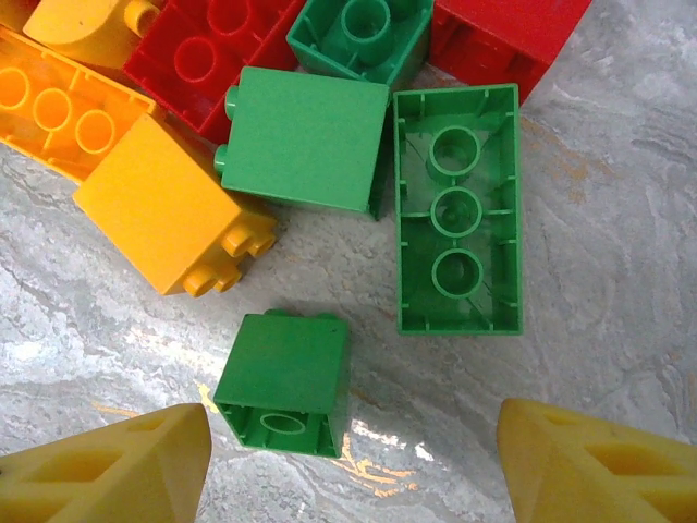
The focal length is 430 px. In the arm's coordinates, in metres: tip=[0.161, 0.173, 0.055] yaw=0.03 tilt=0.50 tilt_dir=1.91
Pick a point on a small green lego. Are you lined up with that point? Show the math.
Small green lego: at (284, 381)
Going straight down, the gripper lands at: (375, 377)
Error right in the image ~ -0.021 m
Error up in the image ~ 0.005 m
Image right, in the arm's axes = (cos(yaw), sin(yaw)) = (cos(0.03), sin(0.03)) = (1.000, 0.030)
Image up, in the arm's axes = (-sin(yaw), cos(yaw)) = (-0.030, 1.000)
Move = error right * image right + error up * image up = -0.021 * (1.000, 0.030) + 0.005 * (-0.030, 1.000) = (-0.021, 0.004) m
Target = tip + move = (0.161, 0.173) + (-0.021, 0.004) = (0.140, 0.177) m
Distance to move = sqrt((-0.021)**2 + 0.004**2) = 0.021 m
Lined up (within 0.02 m)? 0.021 >= 0.02, so no
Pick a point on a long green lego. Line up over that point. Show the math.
Long green lego: at (456, 213)
Going straight down, the gripper lands at: (375, 377)
Error right in the image ~ 0.026 m
Error up in the image ~ 0.050 m
Image right, in the arm's axes = (cos(yaw), sin(yaw)) = (cos(0.03), sin(0.03)) = (1.000, 0.030)
Image up, in the arm's axes = (-sin(yaw), cos(yaw)) = (-0.030, 1.000)
Move = error right * image right + error up * image up = 0.026 * (1.000, 0.030) + 0.050 * (-0.030, 1.000) = (0.024, 0.051) m
Target = tip + move = (0.161, 0.173) + (0.024, 0.051) = (0.185, 0.224) m
Distance to move = sqrt(0.024**2 + 0.051**2) = 0.056 m
Lined up before moving (within 0.02 m)? 0.056 >= 0.02, so no
